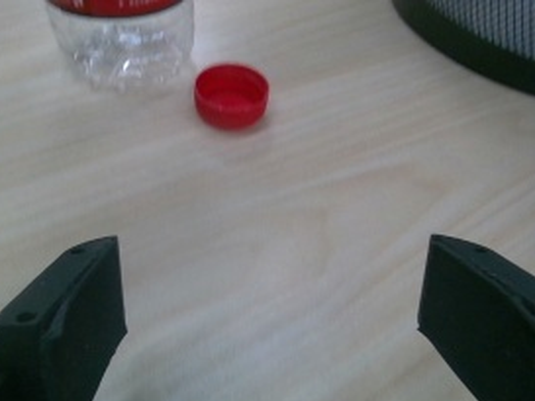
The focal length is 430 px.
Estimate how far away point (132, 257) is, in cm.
14.7
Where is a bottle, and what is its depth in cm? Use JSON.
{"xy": [126, 38], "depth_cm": 17.7}
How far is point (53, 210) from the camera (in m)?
0.156
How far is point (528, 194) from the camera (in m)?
0.176
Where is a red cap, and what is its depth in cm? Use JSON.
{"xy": [232, 87], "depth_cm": 19.5}
